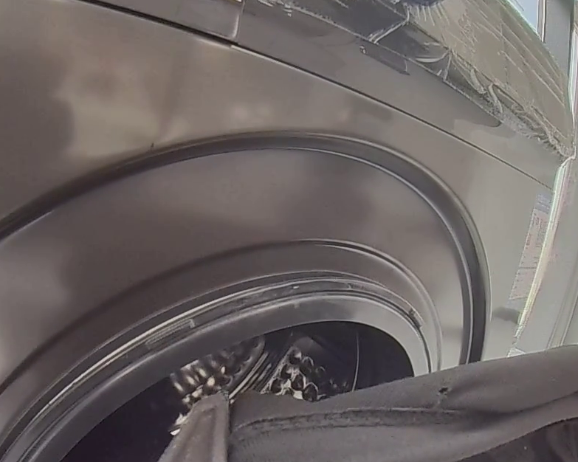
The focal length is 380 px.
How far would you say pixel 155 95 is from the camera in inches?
4.62

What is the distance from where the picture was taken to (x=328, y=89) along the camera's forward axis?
0.156 m

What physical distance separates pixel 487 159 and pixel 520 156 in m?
0.056

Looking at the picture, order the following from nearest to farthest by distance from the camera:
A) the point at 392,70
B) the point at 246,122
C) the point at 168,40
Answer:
the point at 168,40, the point at 246,122, the point at 392,70

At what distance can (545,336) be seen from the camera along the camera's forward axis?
1936 mm

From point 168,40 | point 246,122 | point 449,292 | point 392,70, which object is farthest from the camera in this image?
point 449,292

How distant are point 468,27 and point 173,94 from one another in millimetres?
182

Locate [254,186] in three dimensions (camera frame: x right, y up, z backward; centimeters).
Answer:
(-1.4, 1.8, -15.7)

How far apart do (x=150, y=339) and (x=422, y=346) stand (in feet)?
0.655

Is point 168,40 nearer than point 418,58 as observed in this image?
Yes

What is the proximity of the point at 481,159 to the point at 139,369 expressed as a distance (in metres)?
0.235

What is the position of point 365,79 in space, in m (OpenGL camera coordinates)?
(0.036, 0.068, -0.166)

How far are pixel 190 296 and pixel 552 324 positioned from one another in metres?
2.385

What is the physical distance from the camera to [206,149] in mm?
136

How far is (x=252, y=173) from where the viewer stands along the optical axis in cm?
15.5

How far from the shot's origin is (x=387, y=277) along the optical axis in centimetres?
22.8

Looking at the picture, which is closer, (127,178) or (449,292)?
(127,178)

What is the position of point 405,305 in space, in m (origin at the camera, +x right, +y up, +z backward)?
(0.075, -0.047, -0.243)

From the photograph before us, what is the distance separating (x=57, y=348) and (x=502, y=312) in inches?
13.92

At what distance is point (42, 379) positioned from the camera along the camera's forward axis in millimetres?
125

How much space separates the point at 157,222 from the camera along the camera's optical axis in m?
0.137

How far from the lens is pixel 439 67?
190 millimetres
